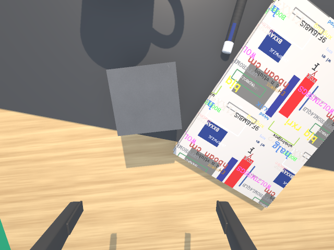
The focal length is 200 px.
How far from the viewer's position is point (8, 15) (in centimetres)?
21.2

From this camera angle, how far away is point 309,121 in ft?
0.76

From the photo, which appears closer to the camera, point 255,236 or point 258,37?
point 258,37

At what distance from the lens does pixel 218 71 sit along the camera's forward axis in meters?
0.23

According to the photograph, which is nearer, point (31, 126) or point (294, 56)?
point (294, 56)

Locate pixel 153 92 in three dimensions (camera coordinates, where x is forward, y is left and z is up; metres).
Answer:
(0.174, 0.012, 0.028)

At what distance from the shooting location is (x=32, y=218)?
274 millimetres

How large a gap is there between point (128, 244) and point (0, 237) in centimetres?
125.0

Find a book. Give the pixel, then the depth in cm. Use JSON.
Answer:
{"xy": [268, 104], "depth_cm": 22.6}

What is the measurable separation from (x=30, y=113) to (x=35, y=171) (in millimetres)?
77

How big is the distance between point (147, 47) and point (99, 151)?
13.9 cm

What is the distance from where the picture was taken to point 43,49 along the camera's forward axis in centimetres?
22.1

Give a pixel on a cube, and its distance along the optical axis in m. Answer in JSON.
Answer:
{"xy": [145, 98], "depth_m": 0.175}

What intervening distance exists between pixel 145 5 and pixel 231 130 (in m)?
0.17

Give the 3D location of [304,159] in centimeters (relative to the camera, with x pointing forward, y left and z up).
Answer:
(24.3, -16.8, -4.2)

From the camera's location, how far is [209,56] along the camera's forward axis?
224 millimetres

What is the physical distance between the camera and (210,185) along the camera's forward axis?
0.26m

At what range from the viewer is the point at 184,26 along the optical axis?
0.710 feet
